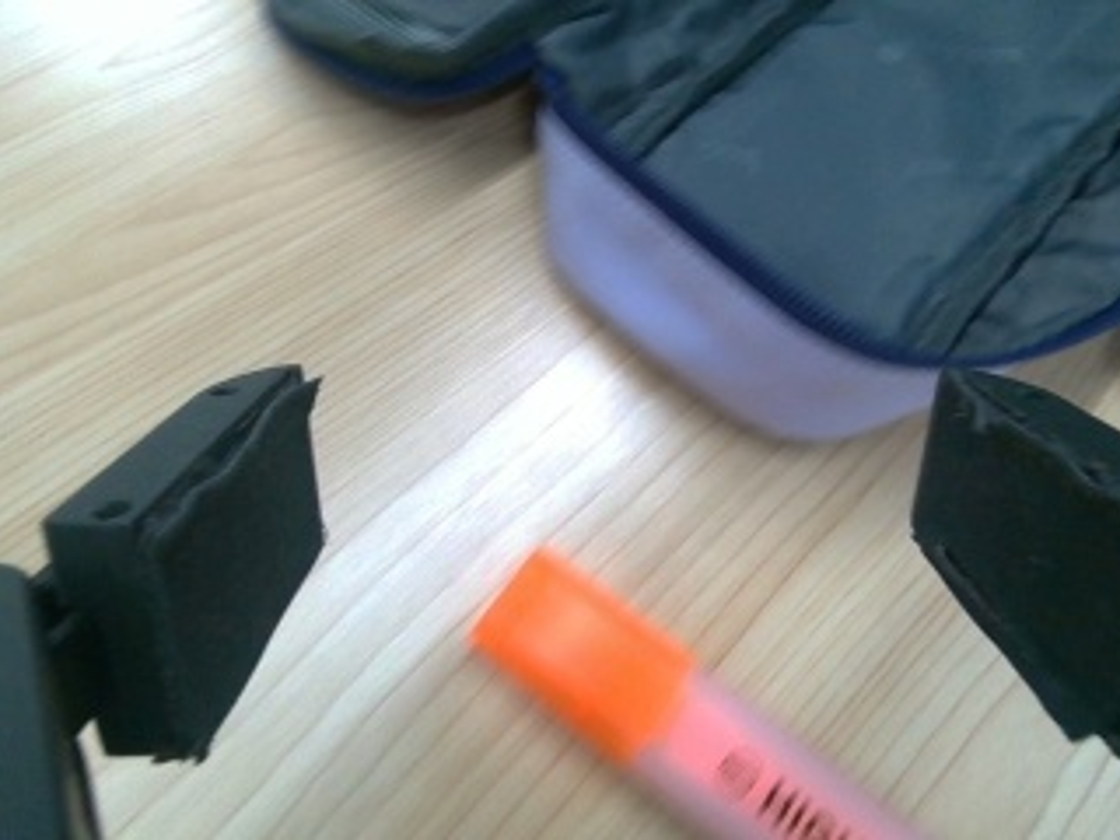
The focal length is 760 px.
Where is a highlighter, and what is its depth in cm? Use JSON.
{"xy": [617, 680], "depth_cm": 14.5}
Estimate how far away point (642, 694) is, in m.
0.145
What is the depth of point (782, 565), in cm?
17.1
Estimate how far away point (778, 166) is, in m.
0.206
